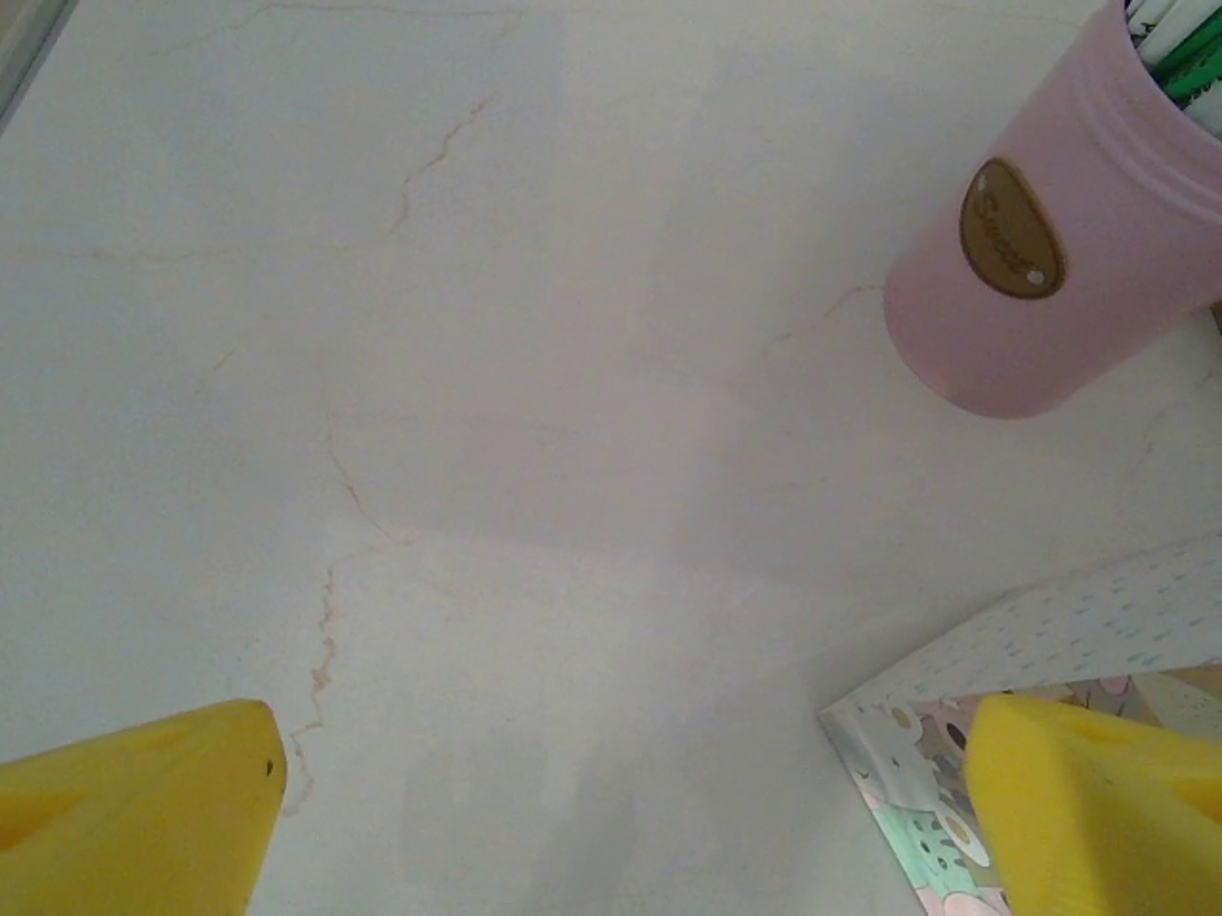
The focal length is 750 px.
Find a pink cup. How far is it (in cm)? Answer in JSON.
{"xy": [1060, 249], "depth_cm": 26.2}
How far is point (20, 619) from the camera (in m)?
0.263
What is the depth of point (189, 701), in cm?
26.1
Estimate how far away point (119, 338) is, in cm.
30.7
